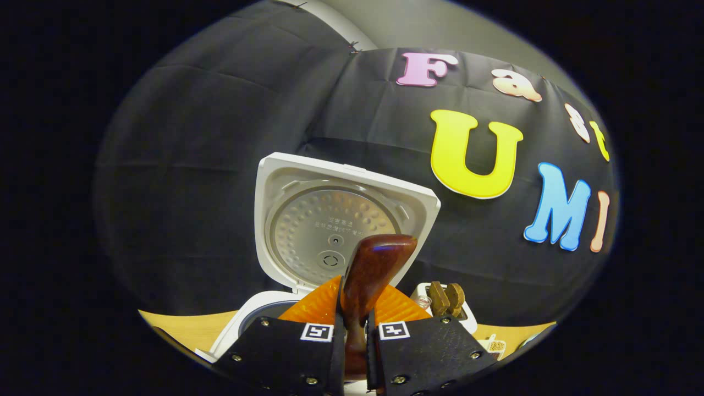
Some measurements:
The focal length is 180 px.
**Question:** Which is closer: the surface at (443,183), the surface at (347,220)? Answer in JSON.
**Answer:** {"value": "surface at (347,220)"}

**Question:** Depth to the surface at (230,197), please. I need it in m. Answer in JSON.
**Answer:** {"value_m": 0.635}

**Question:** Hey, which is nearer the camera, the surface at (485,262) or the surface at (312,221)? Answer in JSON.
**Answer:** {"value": "surface at (312,221)"}

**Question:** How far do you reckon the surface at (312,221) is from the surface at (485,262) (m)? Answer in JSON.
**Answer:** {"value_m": 0.535}

